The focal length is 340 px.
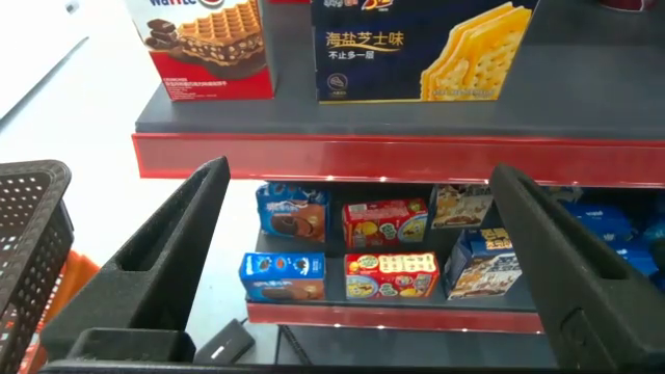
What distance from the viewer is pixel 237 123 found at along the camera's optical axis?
11.47 inches

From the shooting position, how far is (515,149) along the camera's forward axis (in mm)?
281

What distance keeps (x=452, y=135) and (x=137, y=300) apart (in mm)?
266

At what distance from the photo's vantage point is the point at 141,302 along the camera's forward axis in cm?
7.0

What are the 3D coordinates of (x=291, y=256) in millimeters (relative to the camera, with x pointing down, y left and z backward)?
(108, 71, -565)

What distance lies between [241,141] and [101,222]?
1.262 m

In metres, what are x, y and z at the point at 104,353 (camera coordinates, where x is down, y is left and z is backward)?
(0.029, 0.041, -0.060)

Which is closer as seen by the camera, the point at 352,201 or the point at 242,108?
the point at 242,108

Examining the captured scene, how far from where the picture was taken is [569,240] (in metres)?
0.090

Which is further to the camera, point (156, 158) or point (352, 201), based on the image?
point (352, 201)

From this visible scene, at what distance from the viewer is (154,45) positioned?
0.274m

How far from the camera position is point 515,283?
603mm

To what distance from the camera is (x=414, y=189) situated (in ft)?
2.100

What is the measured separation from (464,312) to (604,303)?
567 mm

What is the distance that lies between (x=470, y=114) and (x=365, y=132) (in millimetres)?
92

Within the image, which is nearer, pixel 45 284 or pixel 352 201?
pixel 45 284

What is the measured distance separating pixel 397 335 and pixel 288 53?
79.2 cm

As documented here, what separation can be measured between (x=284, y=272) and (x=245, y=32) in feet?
1.242

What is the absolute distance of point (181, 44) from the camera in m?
0.272

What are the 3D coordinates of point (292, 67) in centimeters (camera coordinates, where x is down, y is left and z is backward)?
(-12.0, 4.2, -33.9)

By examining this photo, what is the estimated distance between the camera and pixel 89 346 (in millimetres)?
61
